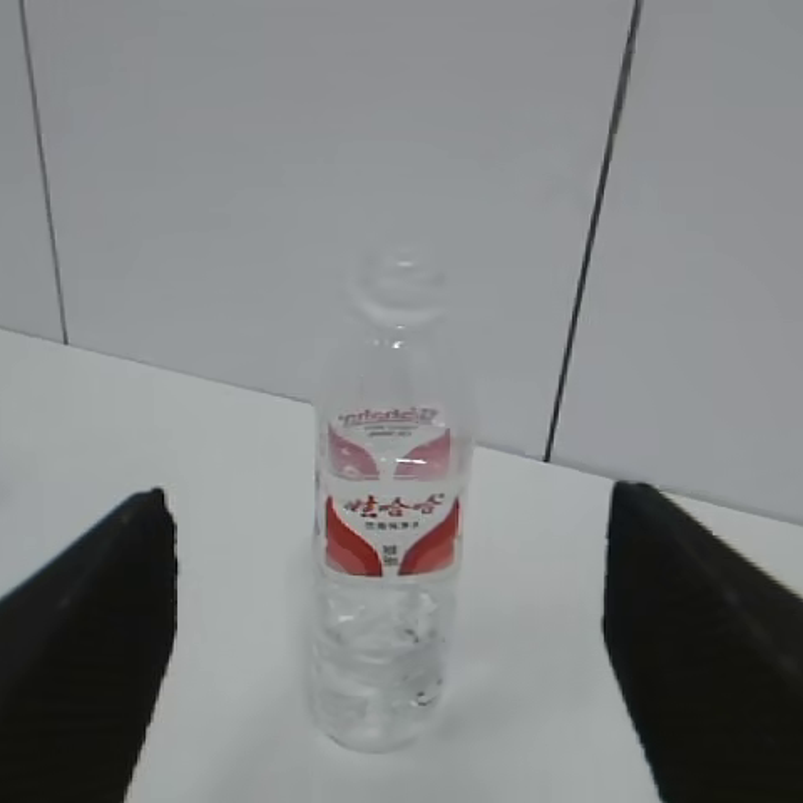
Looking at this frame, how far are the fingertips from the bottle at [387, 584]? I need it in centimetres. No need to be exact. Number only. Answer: 20
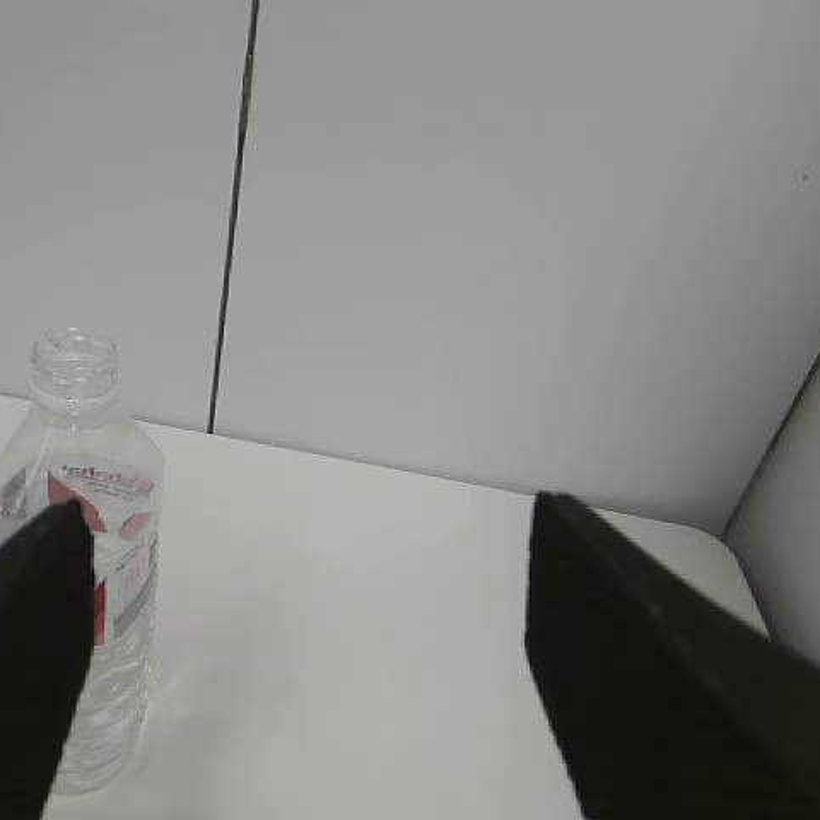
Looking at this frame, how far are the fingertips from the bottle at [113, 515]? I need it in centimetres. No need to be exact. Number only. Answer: 20
